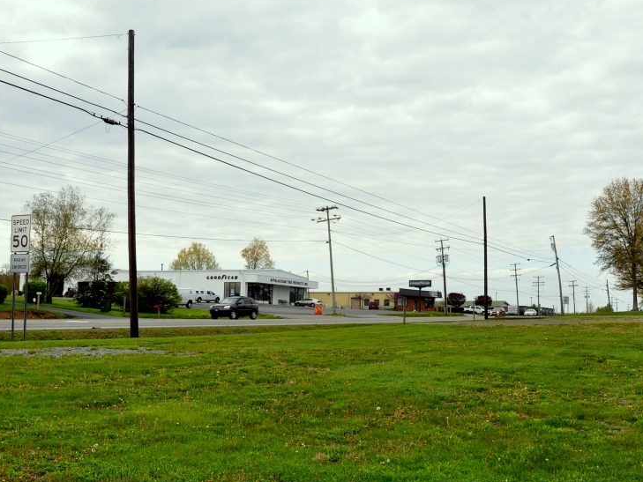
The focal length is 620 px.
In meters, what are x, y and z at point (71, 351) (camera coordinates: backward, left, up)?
(-15.64, 6.30, -2.77)

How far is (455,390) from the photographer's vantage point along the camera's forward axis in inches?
423

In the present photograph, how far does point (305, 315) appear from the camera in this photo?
61698 millimetres

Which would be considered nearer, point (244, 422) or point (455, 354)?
point (244, 422)

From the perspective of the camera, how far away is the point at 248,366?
43.4ft

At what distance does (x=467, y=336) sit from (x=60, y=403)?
1919cm

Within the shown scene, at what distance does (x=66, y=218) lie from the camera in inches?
2247

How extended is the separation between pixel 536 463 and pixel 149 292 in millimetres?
46689

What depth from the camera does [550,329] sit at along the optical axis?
31366 millimetres

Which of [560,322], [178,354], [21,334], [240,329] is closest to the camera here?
[178,354]

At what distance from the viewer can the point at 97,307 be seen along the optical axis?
52.4 m

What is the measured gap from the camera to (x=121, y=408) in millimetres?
8794

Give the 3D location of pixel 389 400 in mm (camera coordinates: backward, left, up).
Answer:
(-9793, -1066, -2508)

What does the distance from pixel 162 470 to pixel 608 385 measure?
8797 millimetres

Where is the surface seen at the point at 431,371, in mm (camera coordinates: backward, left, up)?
(-13033, -2303, -2730)

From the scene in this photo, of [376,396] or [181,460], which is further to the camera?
[376,396]

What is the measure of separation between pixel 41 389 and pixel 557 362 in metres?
11.3

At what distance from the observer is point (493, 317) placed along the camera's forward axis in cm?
6662

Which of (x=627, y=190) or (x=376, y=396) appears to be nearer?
(x=376, y=396)

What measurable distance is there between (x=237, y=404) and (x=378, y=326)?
27.0m

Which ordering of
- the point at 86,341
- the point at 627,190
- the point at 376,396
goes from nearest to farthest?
1. the point at 376,396
2. the point at 86,341
3. the point at 627,190

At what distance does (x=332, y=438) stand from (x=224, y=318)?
133 feet

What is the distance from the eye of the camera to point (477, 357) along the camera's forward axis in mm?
15939
